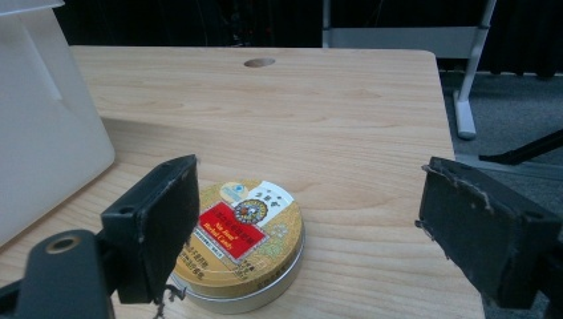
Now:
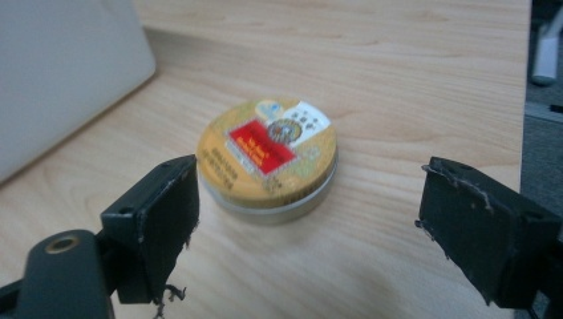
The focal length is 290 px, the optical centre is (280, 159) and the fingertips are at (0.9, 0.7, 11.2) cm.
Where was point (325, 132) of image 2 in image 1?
[290, 208]
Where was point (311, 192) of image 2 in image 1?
[284, 270]
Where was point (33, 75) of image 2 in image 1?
out of view
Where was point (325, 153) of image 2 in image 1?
[293, 229]
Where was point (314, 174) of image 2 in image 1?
[284, 252]
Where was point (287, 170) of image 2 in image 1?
[257, 251]
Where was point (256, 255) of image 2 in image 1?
out of view
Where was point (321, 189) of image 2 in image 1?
[293, 266]
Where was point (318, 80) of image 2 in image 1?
[276, 157]
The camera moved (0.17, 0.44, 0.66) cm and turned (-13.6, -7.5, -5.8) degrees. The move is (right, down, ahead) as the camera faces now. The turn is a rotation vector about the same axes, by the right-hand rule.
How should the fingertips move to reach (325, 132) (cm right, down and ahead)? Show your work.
Same point in image 1: (290, 208)
Lens distortion: small
Without the rotation = (290, 208) rotated by (13.6, 7.5, 5.8) degrees = (327, 142)
Disparity in y = 142 - 132 = 10 px
Pixels from centre = 142 - 159 = -17 px
Depth = (focal length × move down - pixels from centre × move ahead) / disparity = (290 × 0.44 - (-17) × 0.66) / 10 = (127.6 - (-11.22)) / 10 = 138.82 / 10 = 13.9 cm
Right of the camera = (x - centre x) × depth / focal length = (325 - 280) × 13.9 / 290 = 2.2 cm
Down from the camera = (y - centre y) × depth / focal length = (132 - 159) × 13.9 / 290 = -1.3 cm
Offset = (right, down, depth) - fingertips = (2.2, -1.3, 13.9) - (0.9, 0.7, 11.2) = (1.3, -2.0, 2.7) cm
Would closing now pinch that exact spot? no
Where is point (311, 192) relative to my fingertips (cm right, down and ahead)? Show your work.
Same point in image 1: (284, 270)
Lens distortion: small
Without the rotation = (284, 270) rotated by (13.6, 7.5, 5.8) degrees = (314, 199)
Disparity in y = 199 - 192 = 7 px, too small to triangulate
Estimated depth ≈ 12.9 cm
Right of the camera = (x - centre x) × depth / focal length = (311 - 280) × 12.9 / 290 = 1.4 cm
Down from the camera = (y - centre y) × depth / focal length = (192 - 159) × 12.9 / 290 = 1.5 cm
Offset = (right, down, depth) - fingertips = (1.4, 1.5, 12.9) - (0.9, 0.7, 11.2) = (0.5, 0.8, 1.7) cm
Would closing now pinch that exact spot? maybe
